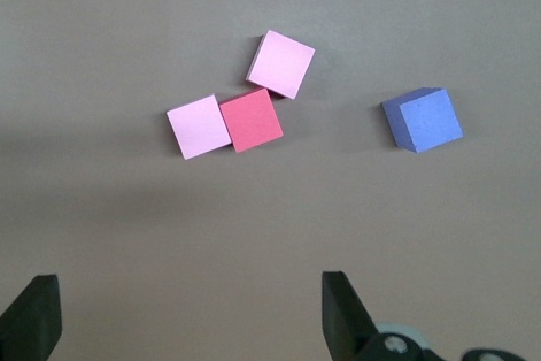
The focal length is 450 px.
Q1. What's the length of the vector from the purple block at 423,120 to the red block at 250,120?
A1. About 20.1 centimeters.

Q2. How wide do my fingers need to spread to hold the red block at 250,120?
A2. About 5.9 centimeters.

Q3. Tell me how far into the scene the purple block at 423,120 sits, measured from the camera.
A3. About 51.6 centimeters.

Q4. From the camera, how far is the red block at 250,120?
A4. About 51.8 centimeters.

